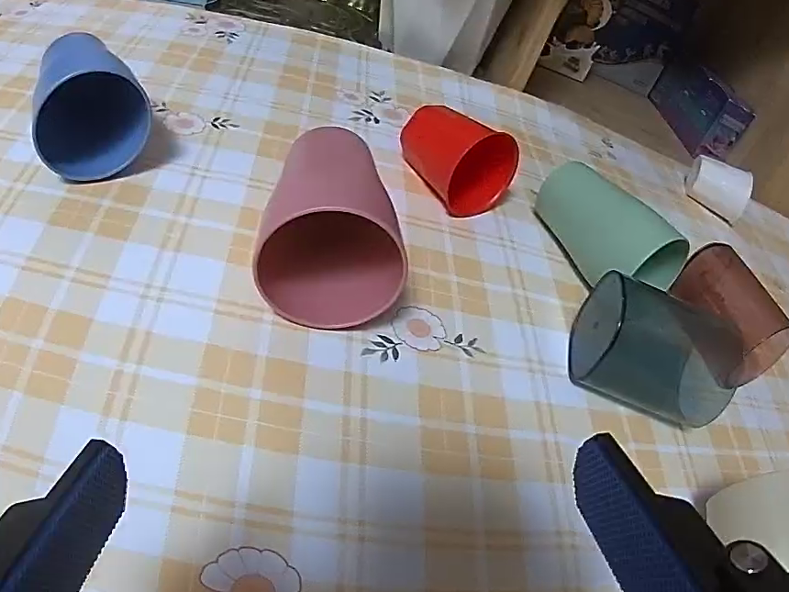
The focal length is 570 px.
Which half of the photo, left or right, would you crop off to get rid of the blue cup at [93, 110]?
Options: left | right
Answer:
left
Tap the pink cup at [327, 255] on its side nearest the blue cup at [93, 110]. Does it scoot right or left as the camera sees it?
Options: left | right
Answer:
right
